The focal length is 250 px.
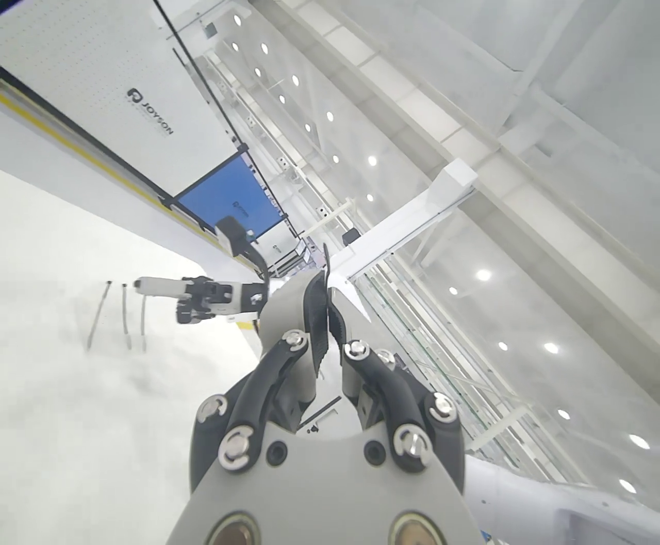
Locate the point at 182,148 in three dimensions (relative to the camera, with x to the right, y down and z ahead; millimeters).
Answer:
(-1199, -1180, 1958)

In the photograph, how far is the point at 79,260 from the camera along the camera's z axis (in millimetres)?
362

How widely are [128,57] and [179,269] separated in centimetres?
182.3

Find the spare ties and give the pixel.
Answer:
(124, 314)

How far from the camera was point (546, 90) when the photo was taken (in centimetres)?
193.4

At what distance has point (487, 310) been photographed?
382.6cm

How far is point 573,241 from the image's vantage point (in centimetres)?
224.1

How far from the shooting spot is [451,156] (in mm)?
2738

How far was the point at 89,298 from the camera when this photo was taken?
342mm

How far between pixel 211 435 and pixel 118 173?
2.51m

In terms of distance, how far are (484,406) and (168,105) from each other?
613.1 cm

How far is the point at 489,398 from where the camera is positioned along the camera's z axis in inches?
171.43

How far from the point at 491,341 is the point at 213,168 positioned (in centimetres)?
484.0

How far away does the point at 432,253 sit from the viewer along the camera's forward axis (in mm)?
4330

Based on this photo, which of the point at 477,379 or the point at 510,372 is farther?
the point at 477,379

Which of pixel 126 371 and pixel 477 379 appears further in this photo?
pixel 477 379

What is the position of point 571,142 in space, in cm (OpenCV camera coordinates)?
(225.5, -133.7, 203.6)
